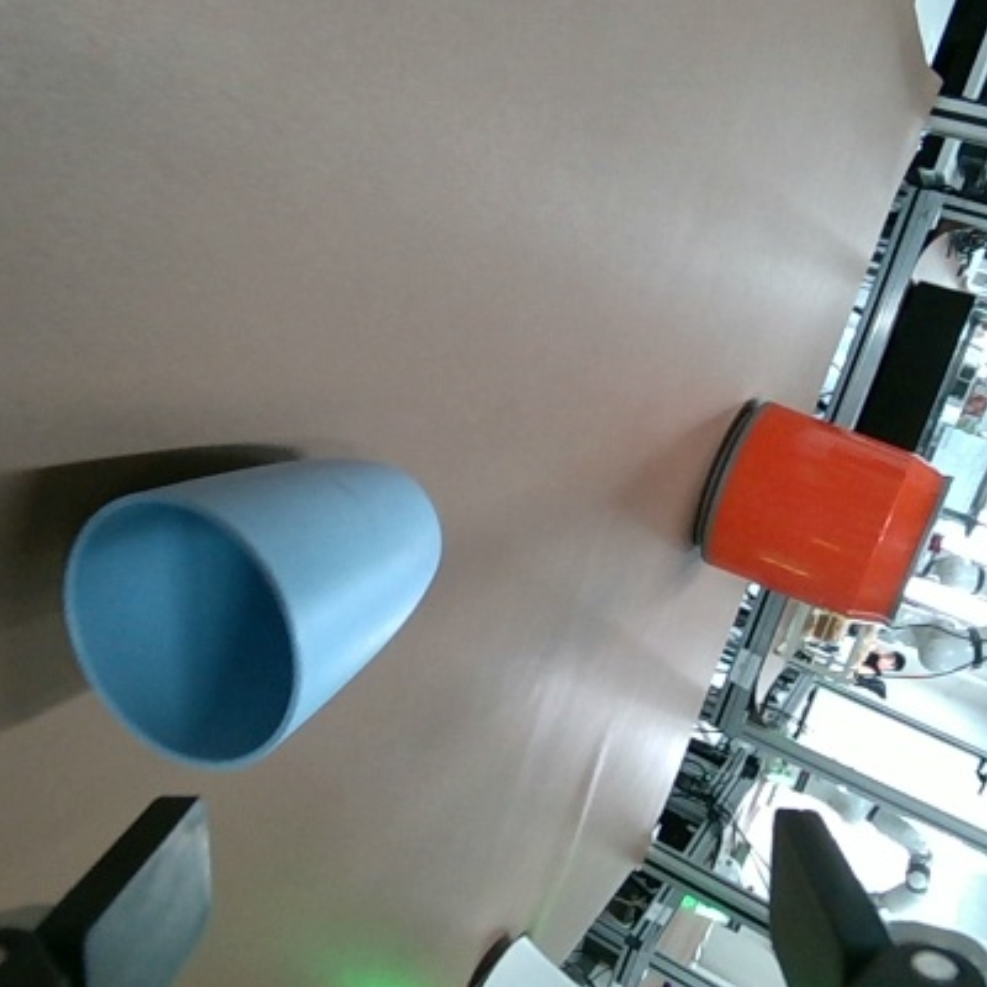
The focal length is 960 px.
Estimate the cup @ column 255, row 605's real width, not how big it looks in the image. Around 2.9 inches.
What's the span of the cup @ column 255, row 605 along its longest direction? Around 4.2 inches.
